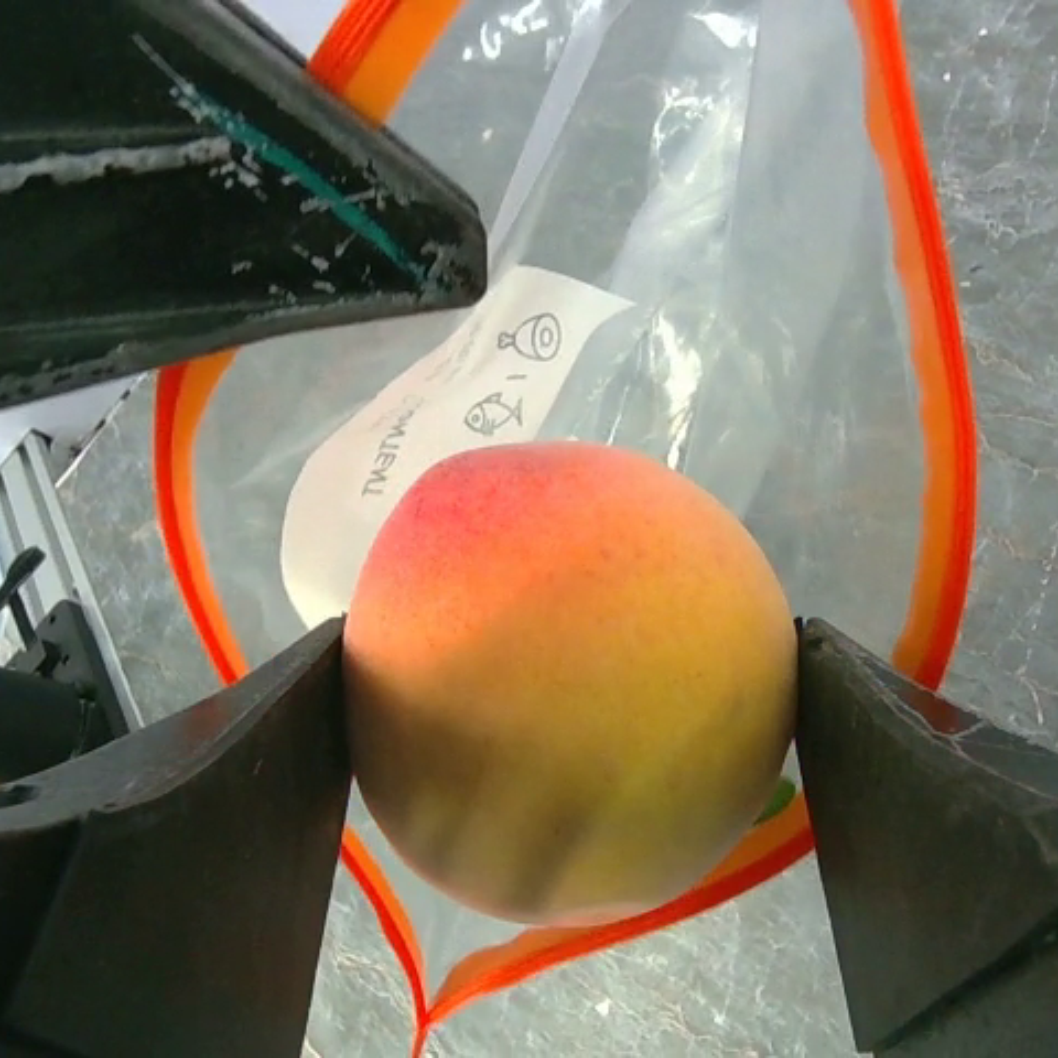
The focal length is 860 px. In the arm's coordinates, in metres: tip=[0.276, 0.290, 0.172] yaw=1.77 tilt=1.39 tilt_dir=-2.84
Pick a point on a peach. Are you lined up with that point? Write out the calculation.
Peach: at (571, 660)
Spot straight below the gripper: (577, 628)
Offset right in the picture: about 0.015 m
Offset up in the picture: about -0.017 m
Picture right, in the arm's axes = (cos(yaw), sin(yaw)) = (cos(1.77), sin(1.77)) = (-0.198, 0.980)
Picture up, in the arm's axes = (-sin(yaw), cos(yaw)) = (-0.980, -0.198)
Move = offset right * picture right + offset up * picture up = 0.015 * (-0.198, 0.980) + (-0.017) * (-0.980, -0.198) = (0.014, 0.018) m
Goal = tip + move = (0.276, 0.290) + (0.014, 0.018) = (0.290, 0.308) m
Distance to move = sqrt(0.014^2 + 0.018^2) = 0.023 m
Lined up (within 0.02 m)? 0.023 >= 0.02, so no
